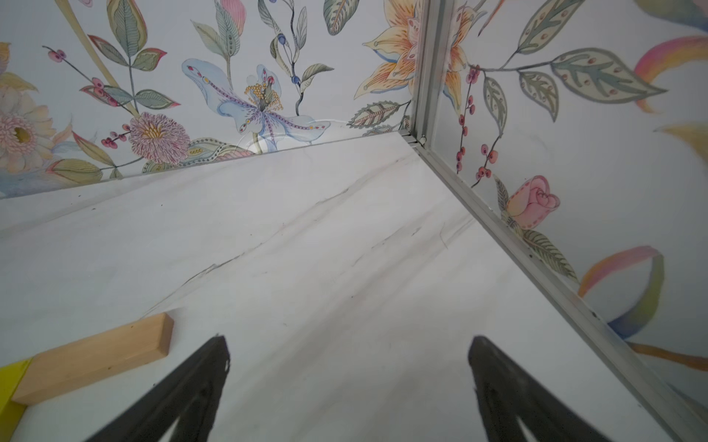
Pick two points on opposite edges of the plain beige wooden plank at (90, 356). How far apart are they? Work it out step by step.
Real span ≈ 3.2 cm
Opposite edges: (84, 338), (99, 379)
Span in pixels = √((99 − 84)² + (379 − 338)²) = 44 px
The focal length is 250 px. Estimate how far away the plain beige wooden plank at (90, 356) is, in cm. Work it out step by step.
Distance = focal length × real span ÷ span in pixels = 250 × 3.2 ÷ 44 = 18.2 cm
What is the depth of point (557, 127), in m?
0.256
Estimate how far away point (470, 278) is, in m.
0.225
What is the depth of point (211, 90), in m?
0.400
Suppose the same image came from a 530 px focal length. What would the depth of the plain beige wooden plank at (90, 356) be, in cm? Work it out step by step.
Distance = focal length × real span ÷ span in pixels = 530 × 3.2 ÷ 44 = 38.5 cm
